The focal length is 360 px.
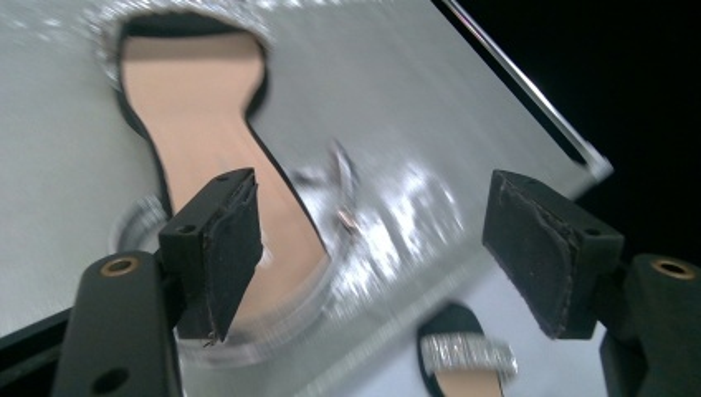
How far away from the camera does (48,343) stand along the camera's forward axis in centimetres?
6.1

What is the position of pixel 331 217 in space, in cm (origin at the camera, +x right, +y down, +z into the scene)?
(-2.2, 2.2, 41.8)

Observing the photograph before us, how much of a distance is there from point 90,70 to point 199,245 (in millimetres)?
442

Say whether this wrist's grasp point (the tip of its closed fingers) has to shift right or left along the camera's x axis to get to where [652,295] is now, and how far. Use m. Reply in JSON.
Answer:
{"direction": "right", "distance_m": 0.048}

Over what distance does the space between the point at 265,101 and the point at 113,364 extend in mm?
448

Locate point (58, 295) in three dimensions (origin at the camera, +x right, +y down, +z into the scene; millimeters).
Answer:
(-241, 79, 293)

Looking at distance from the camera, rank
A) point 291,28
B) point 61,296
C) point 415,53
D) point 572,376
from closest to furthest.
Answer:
1. point 61,296
2. point 572,376
3. point 291,28
4. point 415,53

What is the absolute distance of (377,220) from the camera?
43.8 centimetres

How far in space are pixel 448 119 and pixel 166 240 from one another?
21.14 inches

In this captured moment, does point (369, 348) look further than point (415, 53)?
No

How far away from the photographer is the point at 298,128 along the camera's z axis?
0.463 metres

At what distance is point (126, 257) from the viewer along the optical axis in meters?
0.072

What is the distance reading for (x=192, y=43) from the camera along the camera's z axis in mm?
353

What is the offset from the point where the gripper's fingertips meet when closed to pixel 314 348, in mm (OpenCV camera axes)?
(-39, 147, 234)

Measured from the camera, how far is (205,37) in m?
0.361

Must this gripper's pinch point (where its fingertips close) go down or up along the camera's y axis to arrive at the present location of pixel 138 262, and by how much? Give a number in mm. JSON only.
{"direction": "down", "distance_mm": 17}

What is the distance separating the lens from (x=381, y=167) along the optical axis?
480 millimetres

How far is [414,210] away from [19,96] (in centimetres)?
44.3

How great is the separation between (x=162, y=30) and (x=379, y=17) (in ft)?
1.279

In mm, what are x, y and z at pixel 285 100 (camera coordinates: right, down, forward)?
(-87, -131, 475)

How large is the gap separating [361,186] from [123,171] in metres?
0.261

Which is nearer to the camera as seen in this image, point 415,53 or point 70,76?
point 70,76

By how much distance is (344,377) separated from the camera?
0.341 m

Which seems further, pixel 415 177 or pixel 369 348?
pixel 415 177

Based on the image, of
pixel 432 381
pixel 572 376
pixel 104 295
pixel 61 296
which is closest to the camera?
pixel 104 295

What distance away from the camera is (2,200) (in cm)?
31.0

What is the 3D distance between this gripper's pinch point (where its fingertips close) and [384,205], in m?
0.347
